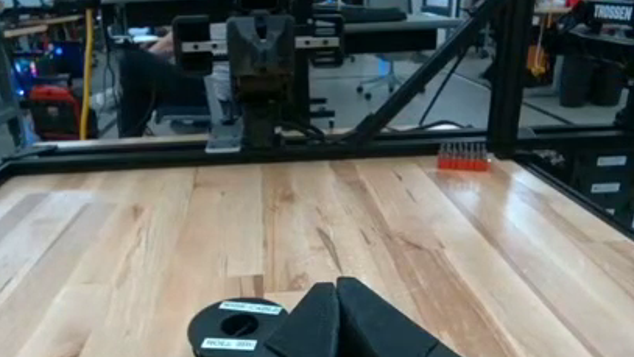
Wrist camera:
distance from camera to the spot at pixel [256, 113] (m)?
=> 0.739 m.
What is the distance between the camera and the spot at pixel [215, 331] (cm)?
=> 33.6 cm.
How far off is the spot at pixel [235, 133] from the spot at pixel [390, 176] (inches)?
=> 10.4 in.
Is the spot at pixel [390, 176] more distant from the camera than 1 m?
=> No.
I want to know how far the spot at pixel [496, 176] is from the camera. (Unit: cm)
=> 68.8 cm.
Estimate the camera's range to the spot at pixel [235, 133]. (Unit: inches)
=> 31.6 in.
